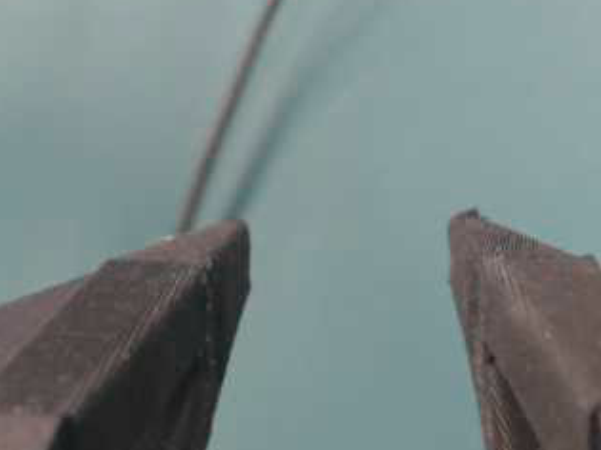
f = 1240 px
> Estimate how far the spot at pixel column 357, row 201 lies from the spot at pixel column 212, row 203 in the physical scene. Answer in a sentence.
From the spot at pixel column 212, row 203 to the spot at pixel column 357, row 201 it is 3.5 cm.
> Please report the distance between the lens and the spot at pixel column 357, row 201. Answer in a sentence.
Along the camera's viewing axis, the spot at pixel column 357, row 201 is 29.7 cm out.
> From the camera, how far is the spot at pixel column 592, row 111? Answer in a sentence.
In camera coordinates, the spot at pixel column 592, row 111 has a depth of 30.6 cm.
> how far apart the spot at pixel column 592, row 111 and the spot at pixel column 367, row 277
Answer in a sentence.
Between the spot at pixel column 592, row 111 and the spot at pixel column 367, row 277, the distance is 7.3 cm.
